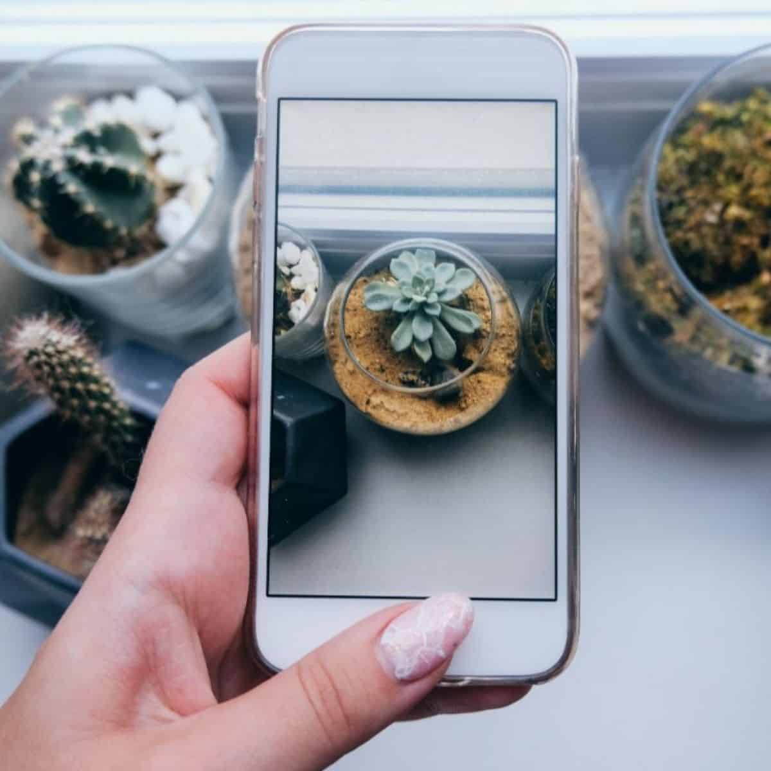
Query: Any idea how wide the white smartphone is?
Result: 6.8 centimeters.
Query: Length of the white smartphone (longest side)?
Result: 13.9 centimeters.
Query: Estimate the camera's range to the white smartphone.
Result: 27.5 centimeters.
